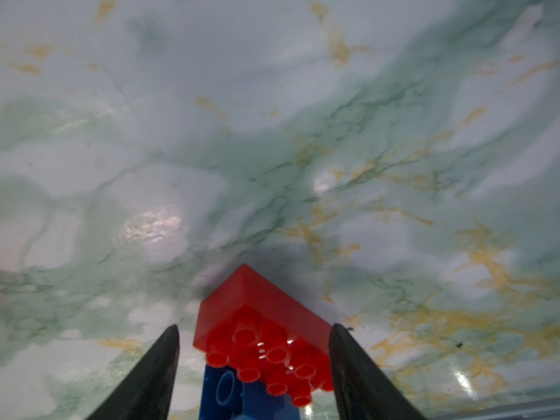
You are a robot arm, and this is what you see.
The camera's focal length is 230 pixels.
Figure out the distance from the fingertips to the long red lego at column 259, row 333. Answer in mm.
roughly 10 millimetres
